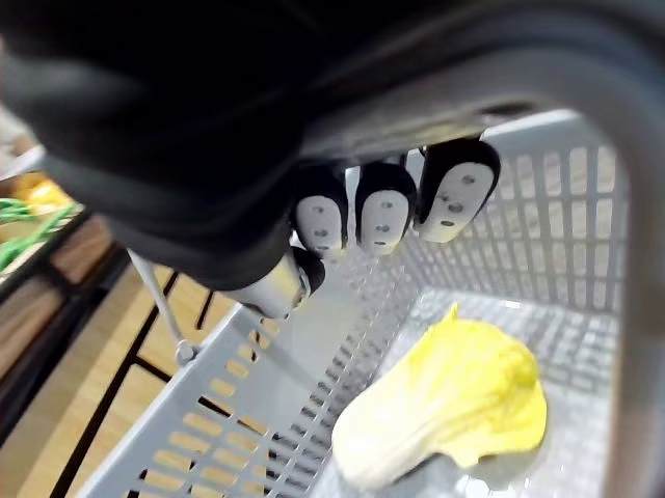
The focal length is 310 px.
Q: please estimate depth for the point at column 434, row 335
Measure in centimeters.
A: 29.1 centimeters.
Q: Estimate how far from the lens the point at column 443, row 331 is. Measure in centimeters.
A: 29.0 centimeters.
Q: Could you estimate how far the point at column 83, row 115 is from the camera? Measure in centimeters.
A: 4.3 centimeters.
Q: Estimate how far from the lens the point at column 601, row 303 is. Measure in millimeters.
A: 266 millimeters.
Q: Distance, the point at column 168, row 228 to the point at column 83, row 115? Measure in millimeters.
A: 22 millimeters.
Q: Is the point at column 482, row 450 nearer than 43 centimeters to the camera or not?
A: Yep.
